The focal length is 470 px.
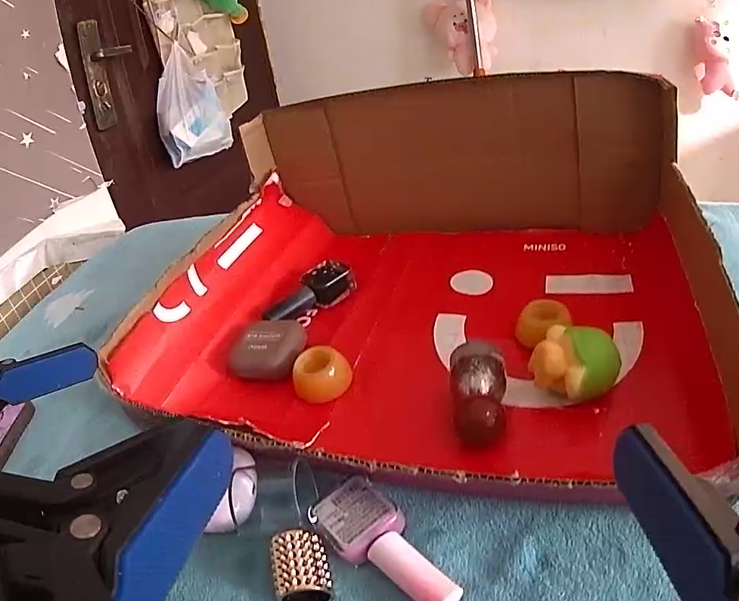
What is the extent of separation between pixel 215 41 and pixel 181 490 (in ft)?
4.380

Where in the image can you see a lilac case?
[235, 496]

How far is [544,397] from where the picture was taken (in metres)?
0.238

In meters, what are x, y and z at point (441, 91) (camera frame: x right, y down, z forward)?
(0.054, -0.166, 0.339)

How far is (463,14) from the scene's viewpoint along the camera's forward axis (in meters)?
1.082

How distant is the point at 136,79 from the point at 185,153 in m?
0.232

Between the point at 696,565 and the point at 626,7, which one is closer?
the point at 696,565

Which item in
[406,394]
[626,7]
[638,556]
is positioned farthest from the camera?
[626,7]

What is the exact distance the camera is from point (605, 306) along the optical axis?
0.287 m

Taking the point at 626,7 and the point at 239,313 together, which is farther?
the point at 626,7

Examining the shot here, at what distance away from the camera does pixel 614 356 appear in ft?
0.702

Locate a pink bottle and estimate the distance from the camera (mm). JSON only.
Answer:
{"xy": [389, 541], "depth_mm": 181}

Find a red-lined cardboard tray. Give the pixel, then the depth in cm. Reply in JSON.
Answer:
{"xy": [714, 300], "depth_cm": 18.9}

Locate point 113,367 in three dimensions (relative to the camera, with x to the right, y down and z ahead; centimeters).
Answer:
(-16.8, 4.3, 26.8)

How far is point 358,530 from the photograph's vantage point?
185 mm

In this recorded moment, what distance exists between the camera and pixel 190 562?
0.659 feet

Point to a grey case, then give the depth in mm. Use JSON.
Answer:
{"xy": [265, 349], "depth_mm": 301}

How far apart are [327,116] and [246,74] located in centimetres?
113.9

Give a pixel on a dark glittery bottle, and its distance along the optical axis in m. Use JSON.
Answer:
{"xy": [479, 384], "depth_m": 0.229}

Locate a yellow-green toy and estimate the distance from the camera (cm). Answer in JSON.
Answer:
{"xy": [575, 361], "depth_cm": 21.4}

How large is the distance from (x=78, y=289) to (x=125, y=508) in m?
0.571

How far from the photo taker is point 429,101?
1.140 feet

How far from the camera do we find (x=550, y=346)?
0.223 metres
